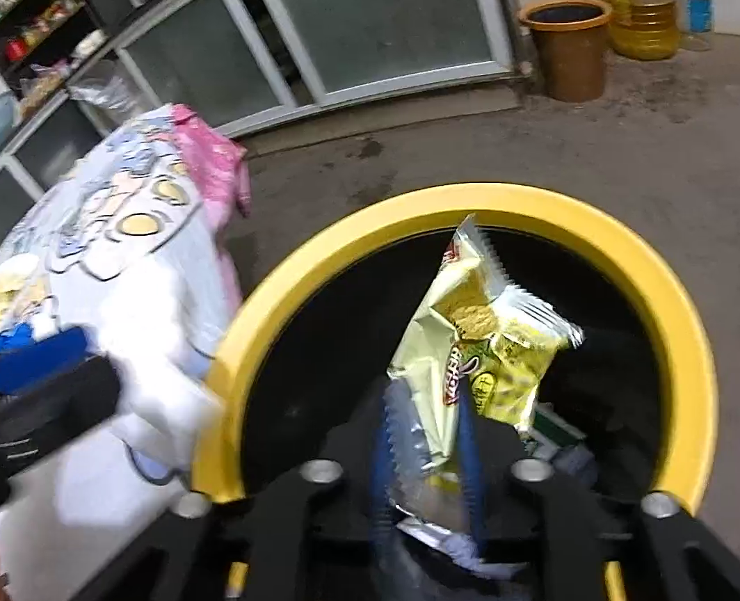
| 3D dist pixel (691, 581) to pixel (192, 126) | 33 inches |
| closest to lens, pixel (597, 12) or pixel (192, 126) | Pixel (192, 126) |
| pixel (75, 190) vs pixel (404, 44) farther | Pixel (404, 44) |
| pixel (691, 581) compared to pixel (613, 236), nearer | Pixel (691, 581) |
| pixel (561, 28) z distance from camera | 33 inches |
